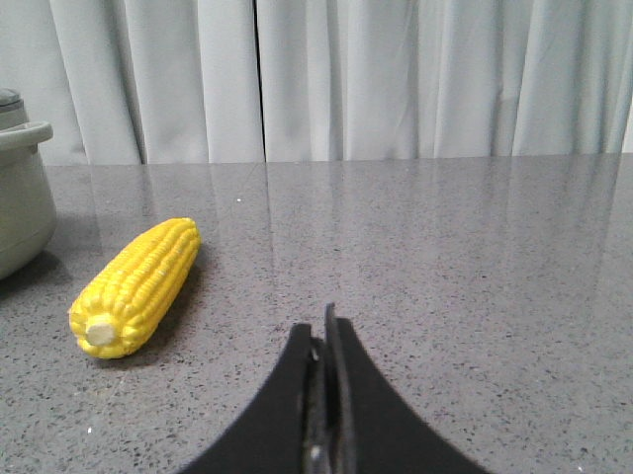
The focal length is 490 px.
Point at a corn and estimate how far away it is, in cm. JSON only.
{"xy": [117, 311], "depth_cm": 27.5}
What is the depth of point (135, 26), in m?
0.700
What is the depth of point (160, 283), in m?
0.310
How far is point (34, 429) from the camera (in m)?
0.243
